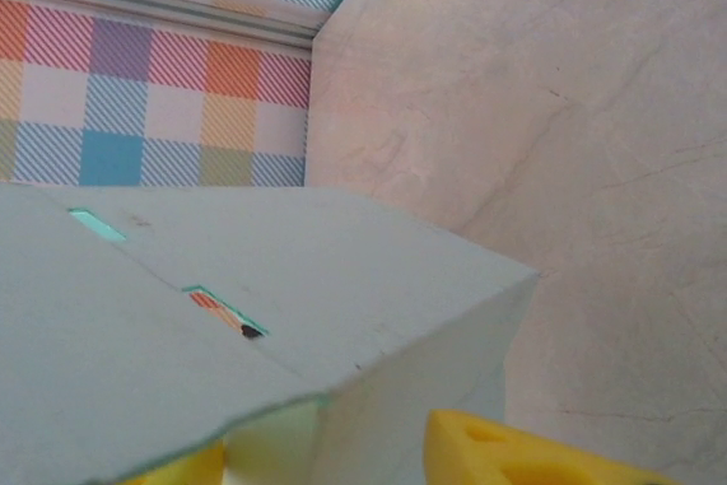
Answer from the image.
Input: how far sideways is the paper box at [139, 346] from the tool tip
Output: Something like 30 millimetres to the left.
